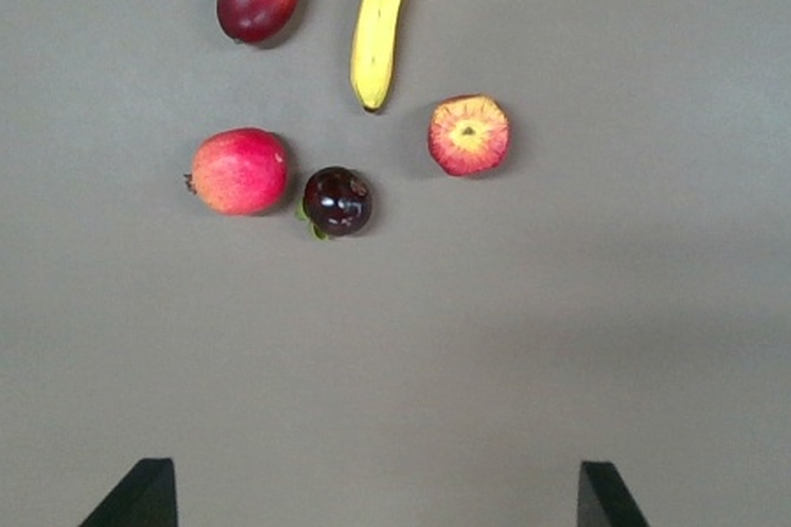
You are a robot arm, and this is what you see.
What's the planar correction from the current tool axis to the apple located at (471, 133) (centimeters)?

right: 5.1 centimeters and up: 11.3 centimeters

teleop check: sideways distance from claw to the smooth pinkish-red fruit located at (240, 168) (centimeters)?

left: 13.7 centimeters

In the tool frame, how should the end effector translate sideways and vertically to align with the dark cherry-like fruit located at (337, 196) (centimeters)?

left: 6.0 centimeters and up: 6.1 centimeters

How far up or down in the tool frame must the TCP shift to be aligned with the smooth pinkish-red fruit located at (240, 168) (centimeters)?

up: 8.5 centimeters

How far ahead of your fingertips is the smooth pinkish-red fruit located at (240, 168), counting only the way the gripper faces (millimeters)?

404 millimeters

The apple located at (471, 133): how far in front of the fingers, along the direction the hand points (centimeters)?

39.9 centimeters

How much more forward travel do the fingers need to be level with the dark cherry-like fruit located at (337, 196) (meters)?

0.420 meters

